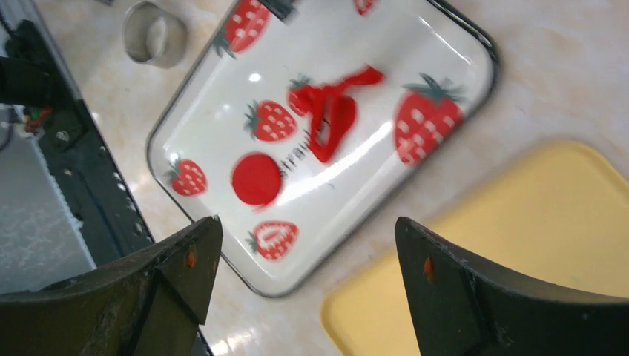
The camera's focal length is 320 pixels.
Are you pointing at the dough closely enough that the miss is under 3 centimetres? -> No.
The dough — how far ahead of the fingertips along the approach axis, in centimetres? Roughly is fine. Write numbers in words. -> Eighteen centimetres.
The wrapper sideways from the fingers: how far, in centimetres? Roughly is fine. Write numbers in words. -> Left six centimetres.
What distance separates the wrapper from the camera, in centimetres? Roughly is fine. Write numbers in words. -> Thirty-seven centimetres.
